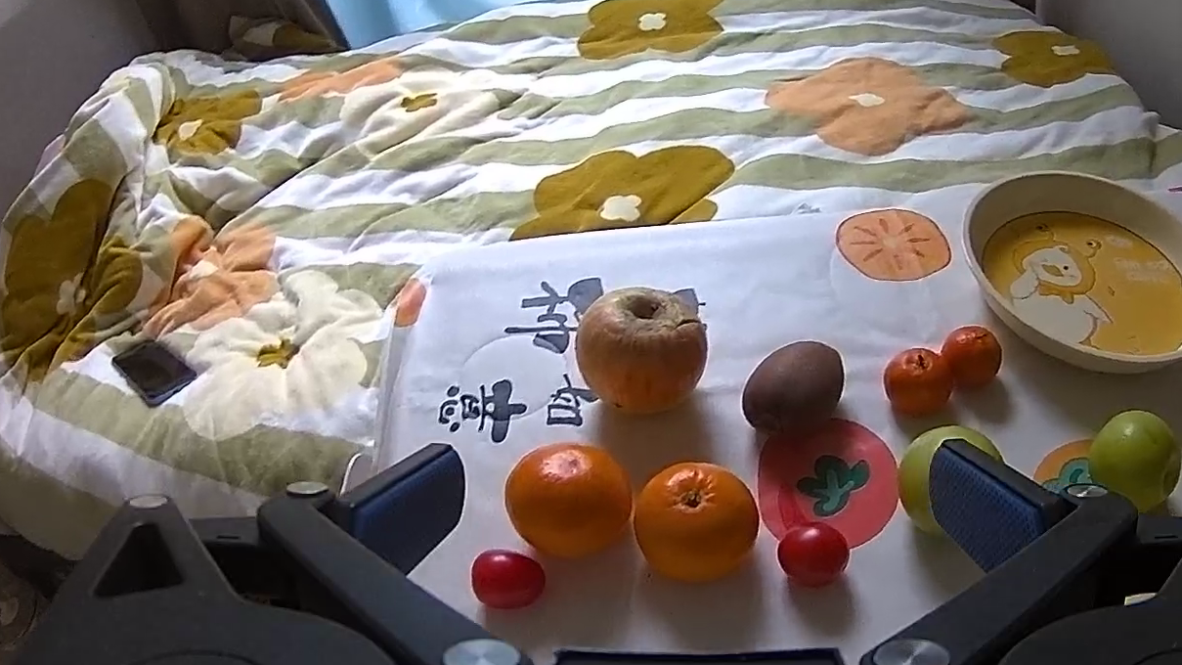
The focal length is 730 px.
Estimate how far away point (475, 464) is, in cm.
39.7
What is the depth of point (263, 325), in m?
0.795
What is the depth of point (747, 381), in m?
0.401
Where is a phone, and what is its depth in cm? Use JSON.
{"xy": [152, 367], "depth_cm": 73.1}
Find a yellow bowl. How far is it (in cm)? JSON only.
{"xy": [1048, 191], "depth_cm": 52.0}
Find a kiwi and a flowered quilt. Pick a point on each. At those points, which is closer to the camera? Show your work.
Kiwi: pixel (793, 389), depth ≈ 38.5 cm
Flowered quilt: pixel (249, 217), depth ≈ 96.2 cm
Comparison: 38.5 < 96.2
Closer: kiwi
